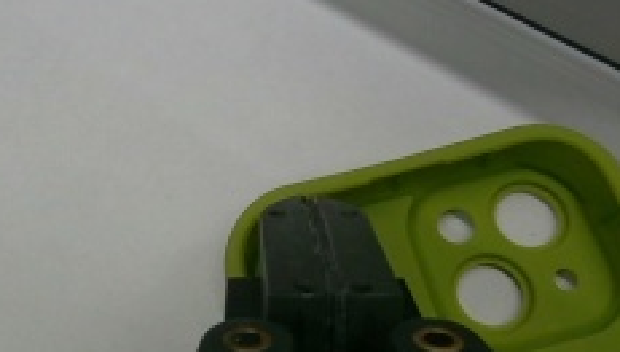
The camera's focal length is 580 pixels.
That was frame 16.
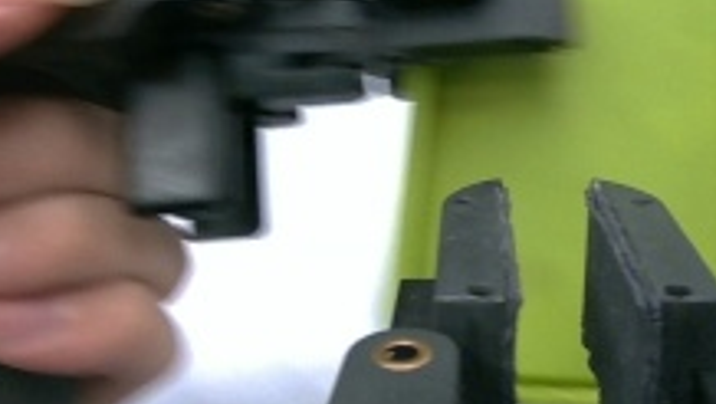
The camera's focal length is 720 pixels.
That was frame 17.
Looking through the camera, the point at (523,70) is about 15.0 cm away.
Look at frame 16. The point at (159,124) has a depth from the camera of 13.5 cm.
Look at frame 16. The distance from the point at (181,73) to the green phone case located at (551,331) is 9.8 cm.
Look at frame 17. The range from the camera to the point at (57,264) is 13.5 cm.
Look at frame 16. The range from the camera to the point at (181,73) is 14.2 cm.
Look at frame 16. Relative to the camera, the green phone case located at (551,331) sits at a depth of 10.6 cm.
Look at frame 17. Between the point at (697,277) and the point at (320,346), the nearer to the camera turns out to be the point at (697,277).
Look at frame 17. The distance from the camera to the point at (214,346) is 25.7 cm.
